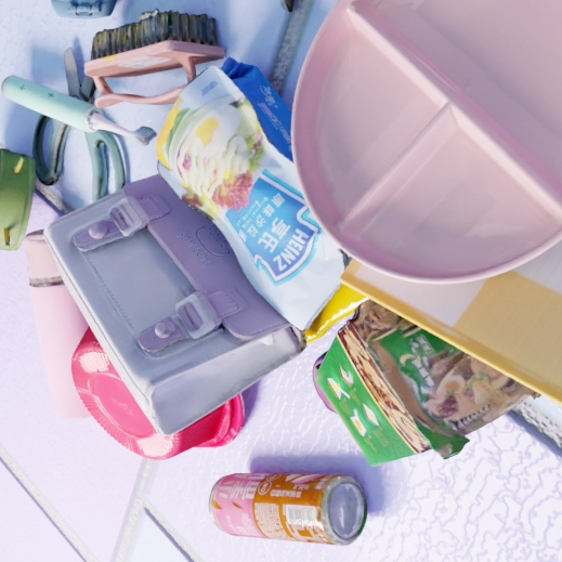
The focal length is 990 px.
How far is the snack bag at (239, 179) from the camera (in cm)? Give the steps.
Edges: (179, 94), (339, 286)
Physical size across the line of sight: about 18.7 cm
Size in the image = sqrt((339 - 179)^2 + (286 - 94)^2) = 250 px
Distance = focal length * physical size / size in the image = 990 * 18.7 / 250 = 74.1 cm
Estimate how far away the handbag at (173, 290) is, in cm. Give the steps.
Edges: (98, 199), (231, 399)
Physical size across the line of sight: about 19.9 cm
Size in the image = sqrt((231 - 98)^2 + (399 - 199)^2) = 240 px
Distance = focal length * physical size / size in the image = 990 * 19.9 / 240 = 82.1 cm
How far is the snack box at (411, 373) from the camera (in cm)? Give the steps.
Edges: (340, 327), (501, 416)
Physical size across the line of sight: about 13.0 cm
Size in the image = sqrt((501 - 340)^2 + (416 - 327)^2) = 184 px
Distance = focal length * physical size / size in the image = 990 * 13.0 / 184 = 69.9 cm
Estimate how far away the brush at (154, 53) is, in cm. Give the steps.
Edges: (90, 55), (225, 55)
Physical size across the line of sight: about 11.7 cm
Size in the image = 225 - 90 = 135 px
Distance = focal length * physical size / size in the image = 990 * 11.7 / 135 = 85.8 cm
